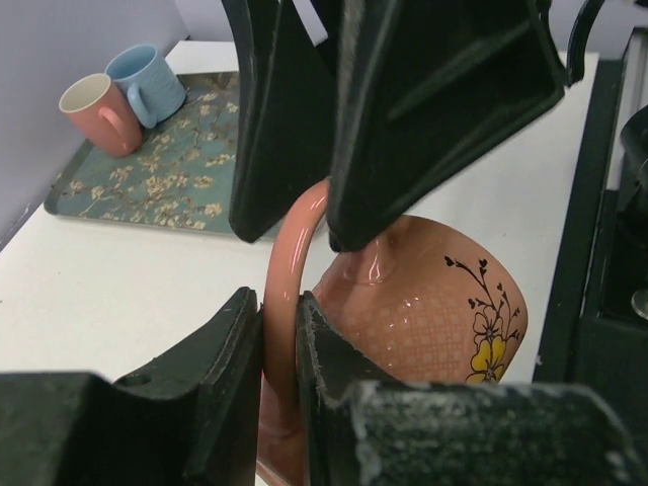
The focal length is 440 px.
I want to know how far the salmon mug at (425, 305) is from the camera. About 146 millimeters.
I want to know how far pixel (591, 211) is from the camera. About 452 millimeters.
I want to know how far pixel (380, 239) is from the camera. About 151 millimeters.
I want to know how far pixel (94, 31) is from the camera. About 686 millimeters.
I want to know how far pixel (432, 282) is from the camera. About 151 millimeters.
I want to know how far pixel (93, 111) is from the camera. About 575 millimeters.
